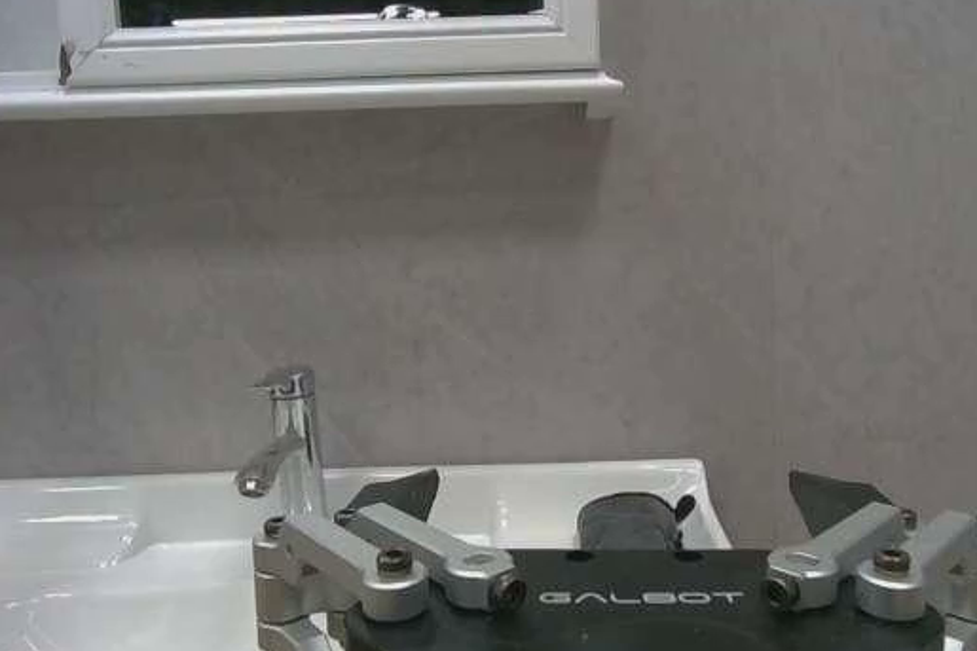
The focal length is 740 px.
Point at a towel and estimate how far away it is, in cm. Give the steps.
Pixel: (626, 519)
Opposite edges: (577, 521), (682, 521)
Apparent span = 682 - 577 = 105 px
Real span ≈ 9.9 cm
Depth = focal length * real span / apparent span = 740 * 9.9 / 105 = 69.8 cm
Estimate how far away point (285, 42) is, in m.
0.653
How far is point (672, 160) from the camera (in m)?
0.780
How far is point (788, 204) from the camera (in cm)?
78.6
